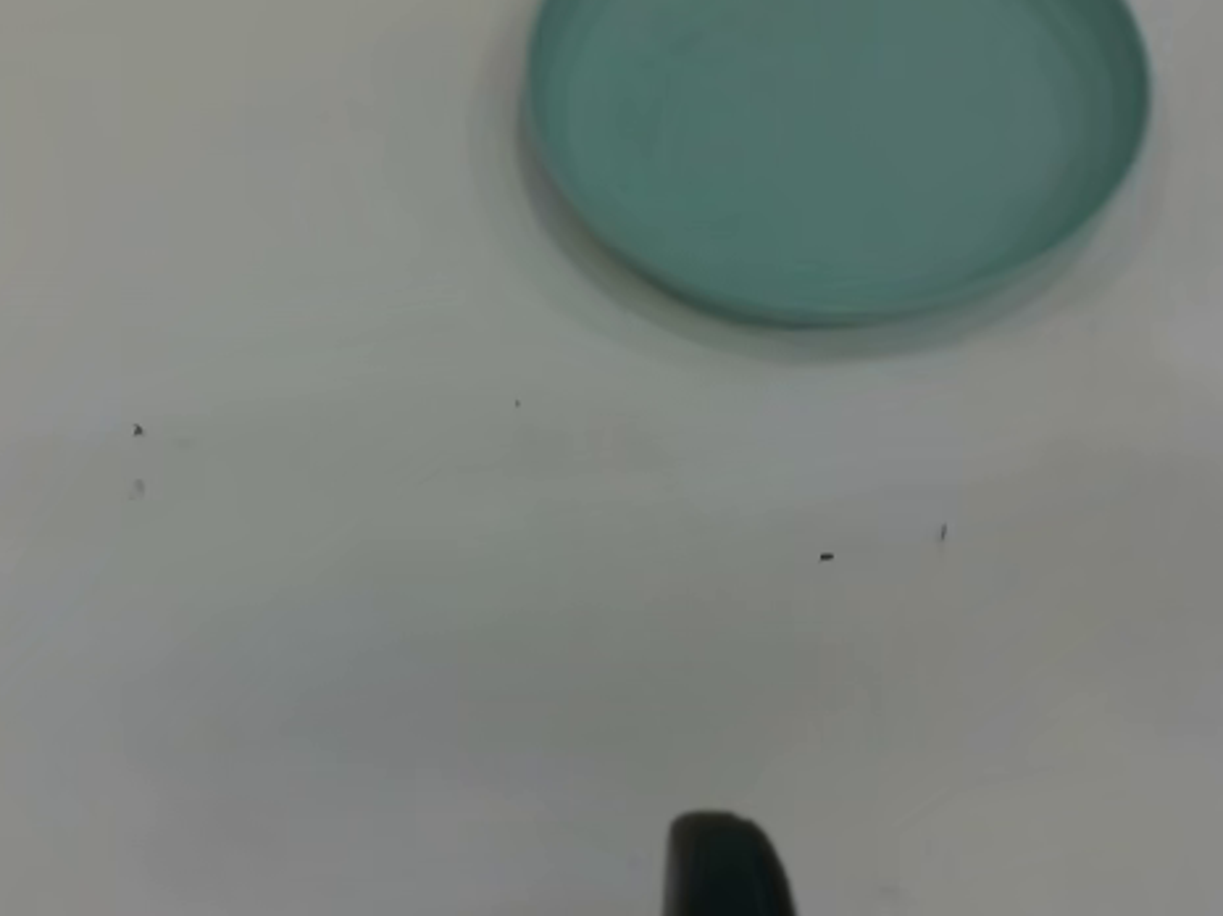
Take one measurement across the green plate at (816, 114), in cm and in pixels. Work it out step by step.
Actual size ~ 19.6 cm
Edge pixels: (529, 117), (1145, 117)
Size in the image = 1145 - 529 = 616 px
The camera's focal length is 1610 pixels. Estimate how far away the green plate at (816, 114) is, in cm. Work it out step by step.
Depth = focal length * actual size / size in the image = 1610 * 19.6 / 616 = 51.2 cm
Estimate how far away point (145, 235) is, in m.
0.536
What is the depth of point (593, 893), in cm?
42.8
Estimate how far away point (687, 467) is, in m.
0.488
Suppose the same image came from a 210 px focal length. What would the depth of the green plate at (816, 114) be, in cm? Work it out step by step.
Depth = focal length * actual size / size in the image = 210 * 19.6 / 616 = 6.7 cm
